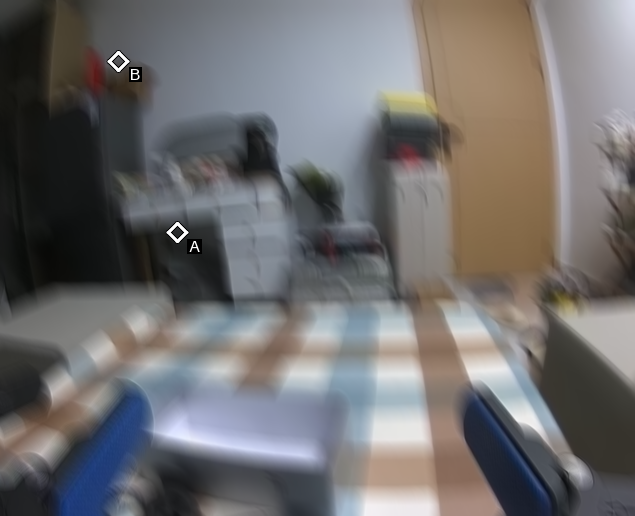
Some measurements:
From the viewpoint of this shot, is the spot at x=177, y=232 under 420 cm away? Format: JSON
{"answer": true}
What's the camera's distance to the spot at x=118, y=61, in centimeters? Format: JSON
{"answer_cm": 218}
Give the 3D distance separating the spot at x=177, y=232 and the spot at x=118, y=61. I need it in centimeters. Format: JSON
{"answer_cm": 141}
